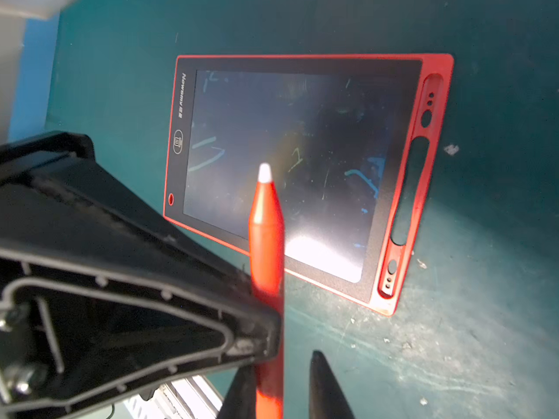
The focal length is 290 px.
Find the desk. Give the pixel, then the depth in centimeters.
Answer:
[537,324], 14.8 centimeters

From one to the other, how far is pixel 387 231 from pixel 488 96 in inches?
3.28

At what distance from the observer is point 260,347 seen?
8.0 cm

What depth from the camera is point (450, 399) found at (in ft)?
0.559

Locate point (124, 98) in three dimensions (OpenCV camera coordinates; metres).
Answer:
(-0.168, -0.112, 0.316)

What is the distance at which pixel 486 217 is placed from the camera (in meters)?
0.156

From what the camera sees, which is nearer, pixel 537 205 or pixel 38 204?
pixel 38 204

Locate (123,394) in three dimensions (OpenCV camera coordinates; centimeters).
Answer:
(-4.5, 4.9, 8.4)

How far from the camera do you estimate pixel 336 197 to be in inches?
7.79

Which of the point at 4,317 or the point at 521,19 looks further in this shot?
the point at 521,19

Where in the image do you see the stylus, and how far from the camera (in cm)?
(267, 242), 7.2 cm

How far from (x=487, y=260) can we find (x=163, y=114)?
0.280 m

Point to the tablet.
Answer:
(292, 157)

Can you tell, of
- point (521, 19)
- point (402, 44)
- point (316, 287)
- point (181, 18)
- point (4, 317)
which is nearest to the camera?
point (4, 317)

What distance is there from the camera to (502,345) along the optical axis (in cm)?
15.6

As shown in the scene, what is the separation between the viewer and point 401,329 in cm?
18.2

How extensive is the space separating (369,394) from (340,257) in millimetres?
87

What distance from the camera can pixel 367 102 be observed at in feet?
0.601

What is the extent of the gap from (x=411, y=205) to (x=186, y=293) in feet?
0.475

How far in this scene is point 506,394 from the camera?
0.514ft
